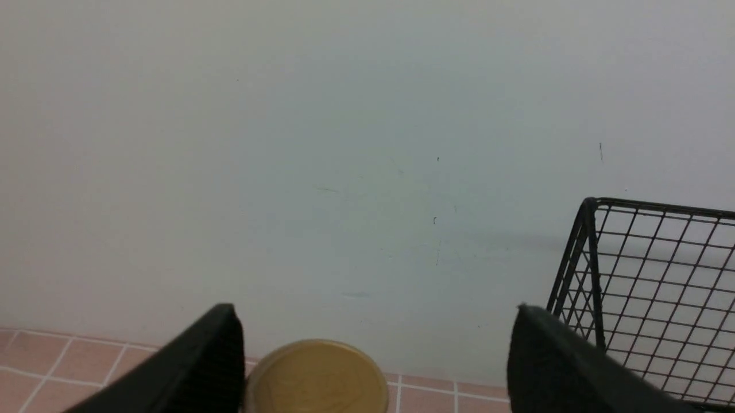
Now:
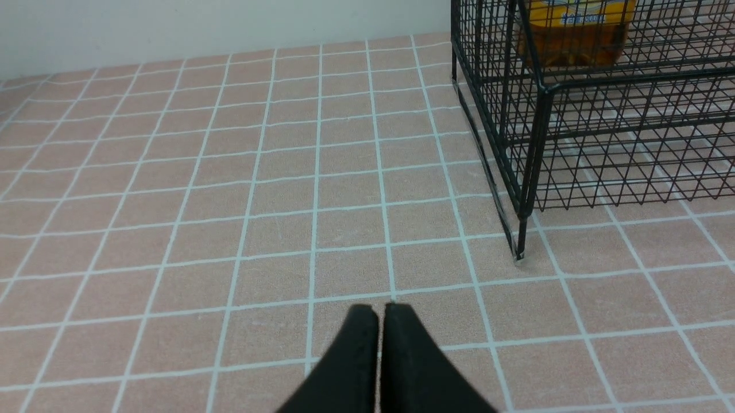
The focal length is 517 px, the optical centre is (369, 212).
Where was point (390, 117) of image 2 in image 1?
out of view
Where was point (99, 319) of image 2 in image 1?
out of view
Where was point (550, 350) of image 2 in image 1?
out of view
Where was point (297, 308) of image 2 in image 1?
out of view
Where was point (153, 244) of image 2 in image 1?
out of view
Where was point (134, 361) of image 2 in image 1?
out of view
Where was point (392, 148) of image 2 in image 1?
out of view
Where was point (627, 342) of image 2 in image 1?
out of view
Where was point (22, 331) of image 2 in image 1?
out of view
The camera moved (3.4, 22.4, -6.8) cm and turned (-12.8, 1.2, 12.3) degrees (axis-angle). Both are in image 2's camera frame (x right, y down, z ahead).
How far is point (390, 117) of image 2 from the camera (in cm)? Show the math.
In image 1: out of view, so can't triangulate
Depth by eye ~ 43.6 cm
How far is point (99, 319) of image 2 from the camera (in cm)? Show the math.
In image 1: out of view, so can't triangulate
Depth by eye ~ 29.8 cm
